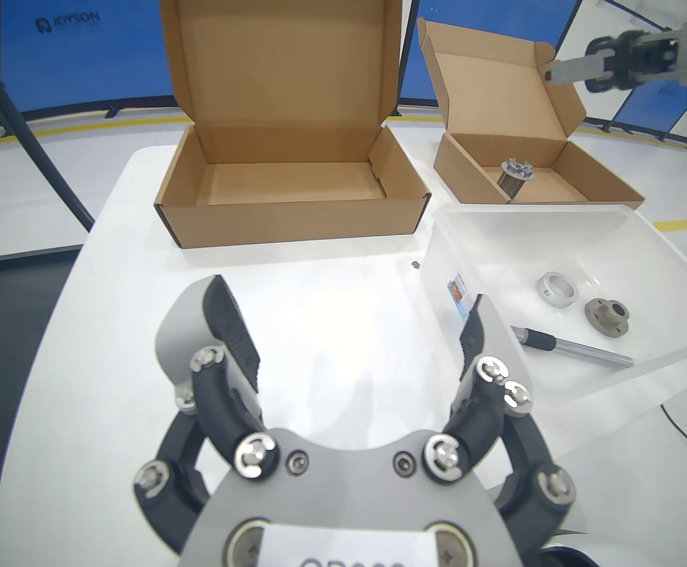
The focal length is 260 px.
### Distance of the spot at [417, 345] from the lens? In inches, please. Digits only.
10.8

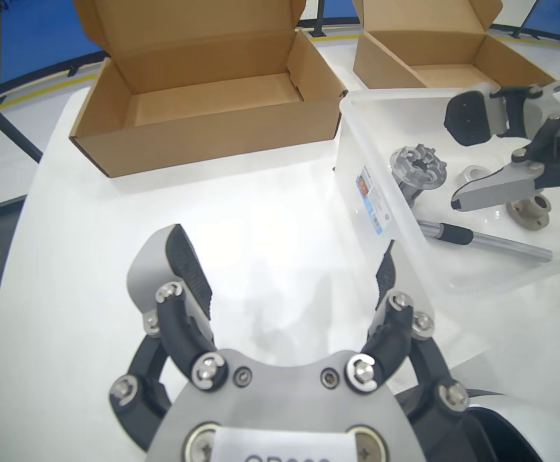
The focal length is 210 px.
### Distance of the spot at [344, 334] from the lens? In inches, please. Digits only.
7.3

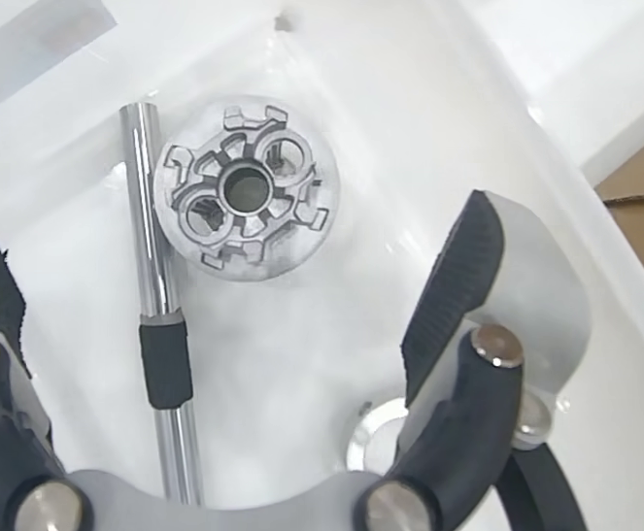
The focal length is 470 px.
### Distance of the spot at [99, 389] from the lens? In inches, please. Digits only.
8.0

